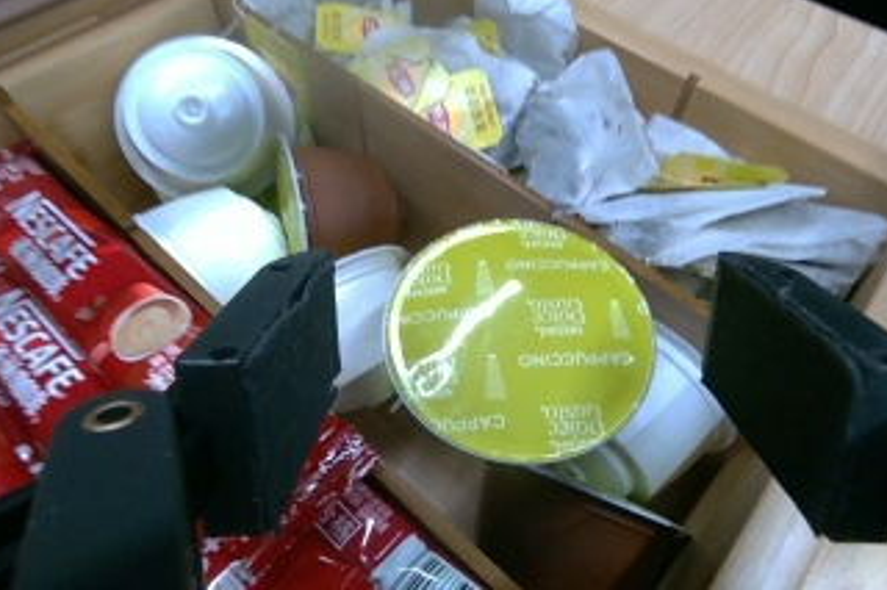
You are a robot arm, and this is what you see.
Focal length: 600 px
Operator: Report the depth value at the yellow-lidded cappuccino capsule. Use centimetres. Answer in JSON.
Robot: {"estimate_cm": 11.5}
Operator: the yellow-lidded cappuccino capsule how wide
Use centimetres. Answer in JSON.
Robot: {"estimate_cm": 5.2}
